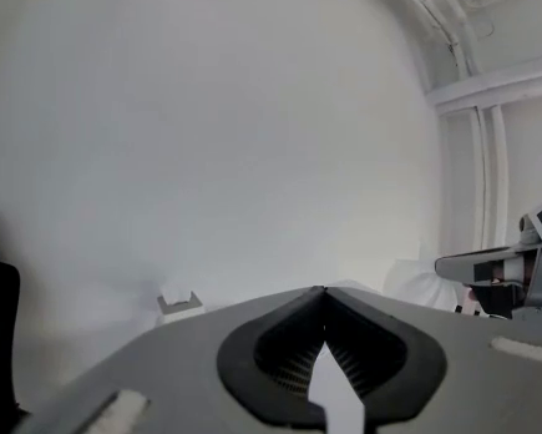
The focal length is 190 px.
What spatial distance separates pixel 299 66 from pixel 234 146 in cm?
45.3

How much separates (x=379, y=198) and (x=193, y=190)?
0.830m

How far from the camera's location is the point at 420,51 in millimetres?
964

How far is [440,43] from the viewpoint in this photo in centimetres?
86.7

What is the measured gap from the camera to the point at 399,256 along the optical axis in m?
0.945

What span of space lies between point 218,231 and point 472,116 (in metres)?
1.943

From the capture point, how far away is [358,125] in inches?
30.11

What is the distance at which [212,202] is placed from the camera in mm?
599

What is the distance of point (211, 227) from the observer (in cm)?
60.5

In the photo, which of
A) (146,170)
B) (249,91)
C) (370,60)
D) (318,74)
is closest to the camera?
(146,170)

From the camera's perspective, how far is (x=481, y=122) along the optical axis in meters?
0.768

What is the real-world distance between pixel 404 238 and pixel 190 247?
1.106m

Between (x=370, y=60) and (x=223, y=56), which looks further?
(x=370, y=60)

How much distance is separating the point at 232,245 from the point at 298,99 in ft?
1.961

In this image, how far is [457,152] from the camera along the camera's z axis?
1074 mm

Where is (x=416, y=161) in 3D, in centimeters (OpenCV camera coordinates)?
(94.9, -35.9, 96.0)

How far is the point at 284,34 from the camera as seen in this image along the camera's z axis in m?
0.599

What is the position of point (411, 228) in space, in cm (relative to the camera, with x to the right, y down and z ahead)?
(87.6, 9.7, 97.5)

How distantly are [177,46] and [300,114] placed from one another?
518 millimetres

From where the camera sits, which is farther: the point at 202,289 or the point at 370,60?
the point at 370,60

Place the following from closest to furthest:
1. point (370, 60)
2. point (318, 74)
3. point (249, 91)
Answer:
point (249, 91) → point (318, 74) → point (370, 60)

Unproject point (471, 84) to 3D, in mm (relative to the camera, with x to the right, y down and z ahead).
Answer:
(1345, -924, 629)
